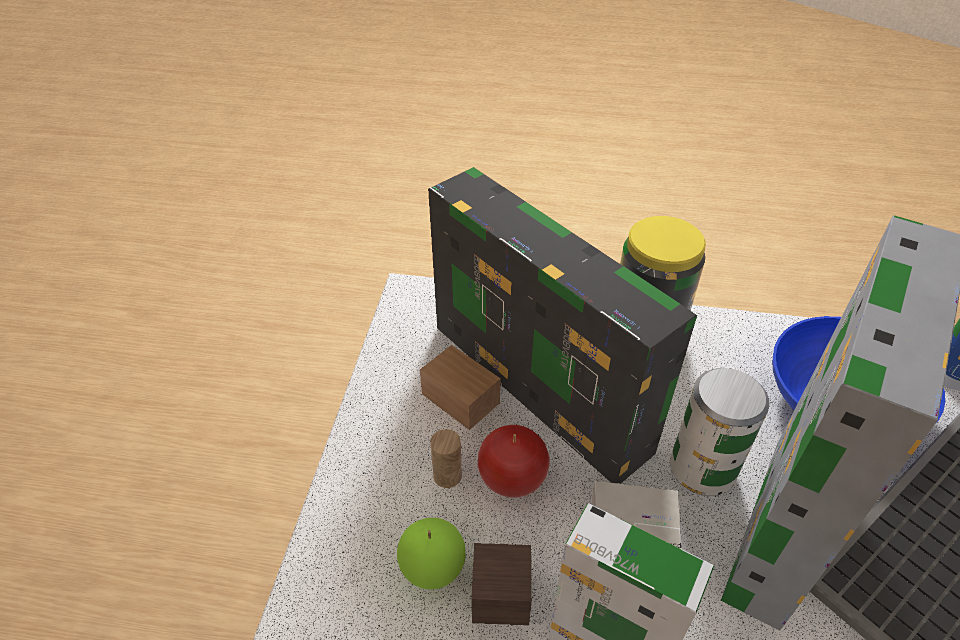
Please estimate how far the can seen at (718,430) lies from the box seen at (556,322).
17.0 cm.
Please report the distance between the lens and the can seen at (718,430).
62.8 cm.
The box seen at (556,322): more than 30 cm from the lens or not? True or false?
True.
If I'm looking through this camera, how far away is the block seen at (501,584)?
59.0 cm.
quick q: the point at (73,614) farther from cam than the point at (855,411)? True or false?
True.
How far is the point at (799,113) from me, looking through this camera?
261.1 cm.
